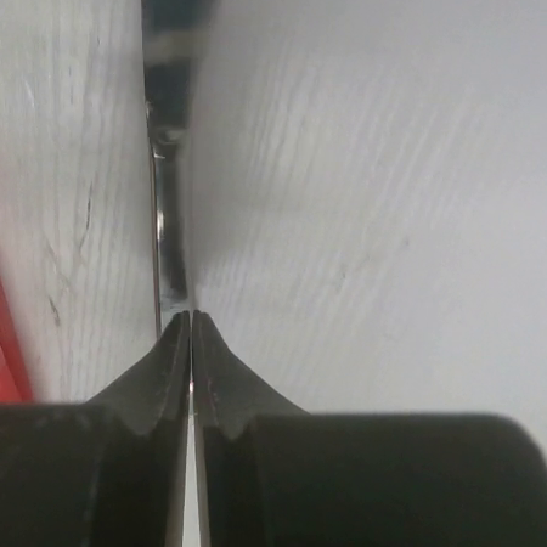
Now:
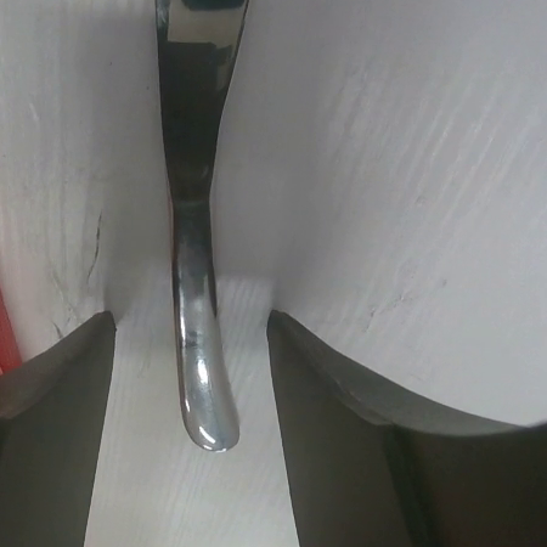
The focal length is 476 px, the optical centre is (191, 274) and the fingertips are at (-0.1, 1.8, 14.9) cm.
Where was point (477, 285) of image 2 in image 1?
[436, 243]
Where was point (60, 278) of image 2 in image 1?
[53, 249]
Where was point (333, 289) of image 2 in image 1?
[308, 251]
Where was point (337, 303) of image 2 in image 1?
[311, 265]
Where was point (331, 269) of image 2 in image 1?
[304, 231]
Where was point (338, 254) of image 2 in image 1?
[310, 216]
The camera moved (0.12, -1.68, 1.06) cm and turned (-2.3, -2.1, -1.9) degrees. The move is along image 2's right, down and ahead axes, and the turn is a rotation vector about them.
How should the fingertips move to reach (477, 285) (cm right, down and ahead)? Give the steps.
In image 1: (436, 243)
Lens distortion: small
Without the rotation = (436, 243) rotated by (2.3, 2.1, 1.9) degrees = (461, 232)
Shift in y = 232 − 285 = -53 px
Pixels from centre = 232 − 274 = -42 px
Depth = (focal length × move down − pixels from centre × move ahead) / shift = (476 × (-1.68) − (-42) × 1.06) / (-53) = (-799.68 − (-44.52)) / (-53) = -755.16 / (-53) = 14.2 cm
Right of the camera = (x − centre x) × depth / focal length = (477 − 191) × 14.2 / 476 = 8.5 cm
Down from the camera = (y − centre y) × depth / focal length = (285 − 274) × 14.2 / 476 = 0.3 cm
Offset = (right, down, depth) − fingertips = (8.5, 0.3, 14.2) − (-0.1, 1.8, 14.9) = (8.6, -1.5, -0.7) cm
Would the fingertips close on that exact spot? no
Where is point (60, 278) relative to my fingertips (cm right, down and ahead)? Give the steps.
In image 1: (53, 249)
Lens distortion: small
Without the rotation = (53, 249) rotated by (2.3, 2.1, 1.9) degrees = (73, 226)
Shift in y = 226 − 278 = -52 px
Pixels from centre = 226 − 274 = -48 px
Depth = (focal length × move down − pixels from centre × move ahead) / shift = (476 × (-1.68) − (-48) × 1.06) / (-52) = (-799.68 − (-50.88)) / (-52) = -748.8 / (-52) = 14.4 cm
Right of the camera = (x − centre x) × depth / focal length = (60 − 191) × 14.4 / 476 = -4.0 cm
Down from the camera = (y − centre y) × depth / focal length = (278 − 274) × 14.4 / 476 = 0.1 cm
Offset = (right, down, depth) − fingertips = (-4.0, 0.1, 14.4) − (-0.1, 1.8, 14.9) = (-3.9, -1.7, -0.5) cm
Would the fingertips close on that exact spot? maybe
